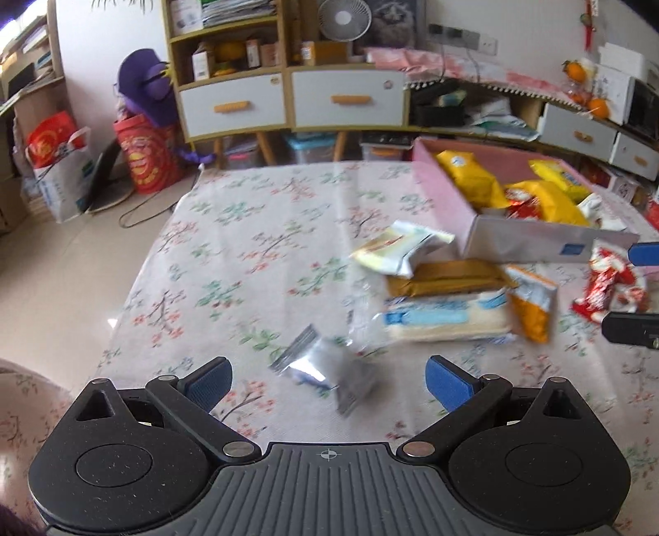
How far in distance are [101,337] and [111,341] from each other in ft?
1.964

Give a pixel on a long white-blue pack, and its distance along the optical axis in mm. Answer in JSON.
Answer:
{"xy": [447, 318], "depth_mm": 186}

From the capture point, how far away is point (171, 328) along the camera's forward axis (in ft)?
0.701

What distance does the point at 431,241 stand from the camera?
0.241 m

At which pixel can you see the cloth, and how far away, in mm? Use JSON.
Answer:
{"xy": [231, 231], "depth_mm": 301}

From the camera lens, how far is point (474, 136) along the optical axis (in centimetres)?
92.9

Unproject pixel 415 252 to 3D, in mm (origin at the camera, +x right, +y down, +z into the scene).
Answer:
(65, -25, 227)

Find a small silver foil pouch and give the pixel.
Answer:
[325,369]

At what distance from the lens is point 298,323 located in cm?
21.6

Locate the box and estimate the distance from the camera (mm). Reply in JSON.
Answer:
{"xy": [523, 243], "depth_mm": 232}

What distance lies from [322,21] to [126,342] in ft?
3.604

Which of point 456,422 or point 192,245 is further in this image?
point 192,245

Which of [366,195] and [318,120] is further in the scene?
[318,120]

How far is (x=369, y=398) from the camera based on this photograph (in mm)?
173

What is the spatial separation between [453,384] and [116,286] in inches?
36.60

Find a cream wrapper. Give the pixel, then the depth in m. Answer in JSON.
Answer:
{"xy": [402, 252], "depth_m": 0.225}

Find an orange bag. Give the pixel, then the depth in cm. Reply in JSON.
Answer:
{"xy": [533, 303], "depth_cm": 20.1}

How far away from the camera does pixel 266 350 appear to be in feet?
0.658

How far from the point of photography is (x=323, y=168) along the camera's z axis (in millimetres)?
392

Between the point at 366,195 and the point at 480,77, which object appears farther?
the point at 480,77

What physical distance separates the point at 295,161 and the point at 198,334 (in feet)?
3.368

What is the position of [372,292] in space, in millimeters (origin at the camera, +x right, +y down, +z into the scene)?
(32, 5, 234)

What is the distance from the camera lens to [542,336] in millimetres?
185
